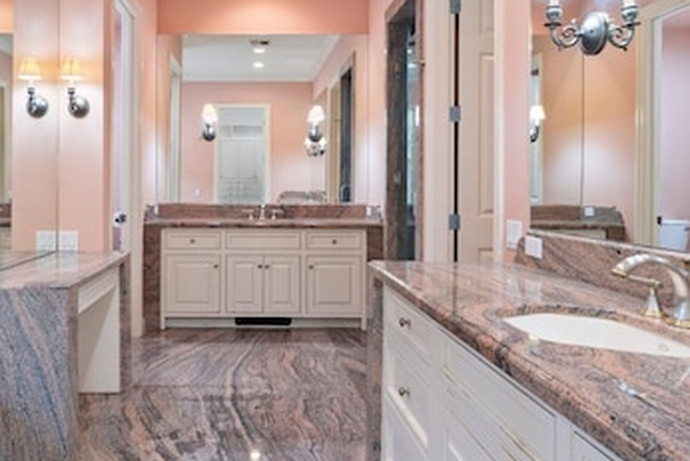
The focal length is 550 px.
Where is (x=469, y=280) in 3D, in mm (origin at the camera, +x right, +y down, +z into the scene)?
(359, 144, 1792)

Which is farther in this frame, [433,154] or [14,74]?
[433,154]

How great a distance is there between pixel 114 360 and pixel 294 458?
111cm

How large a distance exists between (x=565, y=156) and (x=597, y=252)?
384 millimetres

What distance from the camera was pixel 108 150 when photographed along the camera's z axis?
2816 millimetres

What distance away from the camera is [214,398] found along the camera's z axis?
2904mm

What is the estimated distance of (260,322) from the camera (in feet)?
14.3

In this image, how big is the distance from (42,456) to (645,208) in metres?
2.14

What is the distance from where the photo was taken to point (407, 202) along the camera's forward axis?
13.5 ft

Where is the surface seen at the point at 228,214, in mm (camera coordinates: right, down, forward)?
(-996, -140, 4493)

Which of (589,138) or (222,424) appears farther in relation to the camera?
(222,424)

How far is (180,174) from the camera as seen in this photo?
4376mm

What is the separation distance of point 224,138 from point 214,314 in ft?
4.78

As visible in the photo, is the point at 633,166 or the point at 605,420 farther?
the point at 633,166

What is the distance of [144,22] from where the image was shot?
12.2 ft

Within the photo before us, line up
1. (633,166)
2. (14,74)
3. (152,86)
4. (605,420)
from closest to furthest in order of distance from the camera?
(605,420) < (633,166) < (14,74) < (152,86)

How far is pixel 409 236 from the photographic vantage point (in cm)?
420

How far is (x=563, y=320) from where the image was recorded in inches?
57.3

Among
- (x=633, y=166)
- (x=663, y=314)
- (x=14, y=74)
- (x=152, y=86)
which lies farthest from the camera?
(x=152, y=86)

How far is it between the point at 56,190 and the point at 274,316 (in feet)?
6.70

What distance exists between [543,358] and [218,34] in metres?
3.95

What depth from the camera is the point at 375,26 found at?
4242 millimetres

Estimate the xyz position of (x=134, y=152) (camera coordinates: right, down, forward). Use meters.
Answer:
(-1.44, -0.53, 3.53)
